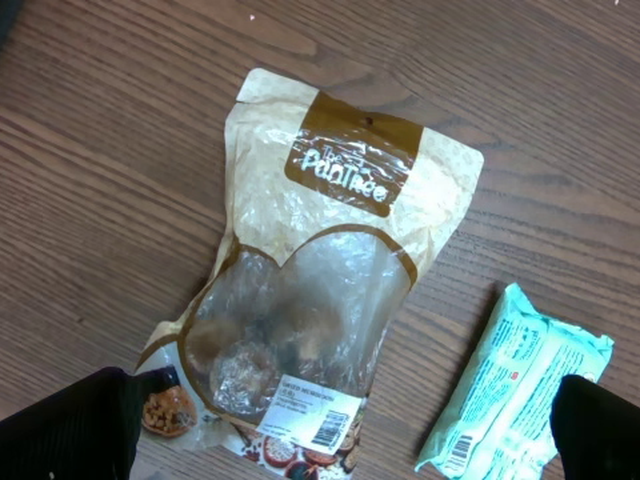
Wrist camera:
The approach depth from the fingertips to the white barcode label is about 10.1 cm.
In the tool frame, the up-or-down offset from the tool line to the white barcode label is 11.4 cm down.
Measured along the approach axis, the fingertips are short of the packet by 12.2 cm.
